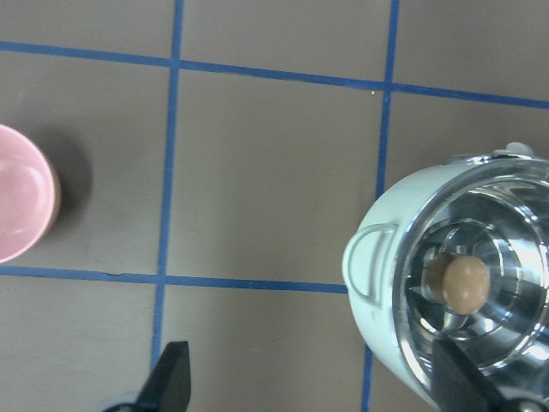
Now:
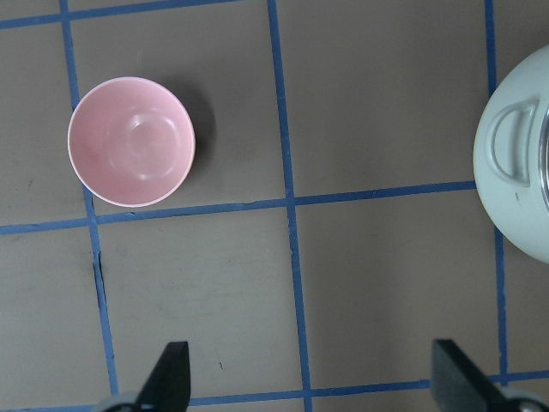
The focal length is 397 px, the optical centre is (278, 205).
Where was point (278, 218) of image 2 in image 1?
[144, 295]
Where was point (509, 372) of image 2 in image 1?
out of view
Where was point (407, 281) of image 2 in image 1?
[271, 380]
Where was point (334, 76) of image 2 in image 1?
[227, 158]
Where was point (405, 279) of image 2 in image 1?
[269, 378]
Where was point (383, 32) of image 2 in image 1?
[281, 123]
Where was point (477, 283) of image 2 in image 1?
[342, 391]
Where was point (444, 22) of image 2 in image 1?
[342, 125]
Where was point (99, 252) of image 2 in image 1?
out of view
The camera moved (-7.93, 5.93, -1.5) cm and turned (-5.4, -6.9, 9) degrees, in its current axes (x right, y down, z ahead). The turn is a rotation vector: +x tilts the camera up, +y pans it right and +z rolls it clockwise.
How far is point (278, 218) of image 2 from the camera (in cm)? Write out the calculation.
In image 1: (144, 295)
Lens distortion: small
Corrected for the turn = (144, 295) rotated by (5.4, 6.9, -9) degrees = (209, 270)
Disparity in x = 209 - 278 = -69 px
Pixels from centre = 209 - 278 = -69 px
Depth = (focal length * move right - pixels from centre * move ahead) / disparity = (397 * (-7.93) - (-69) * (-1.5)) / (-69) = (-3148.21 - 103.5) / (-69) = -3251.71 / (-69) = 47.1 cm
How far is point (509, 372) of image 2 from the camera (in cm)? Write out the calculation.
In image 1: out of view, so can't triangulate
Estimated depth: about 48.0 cm
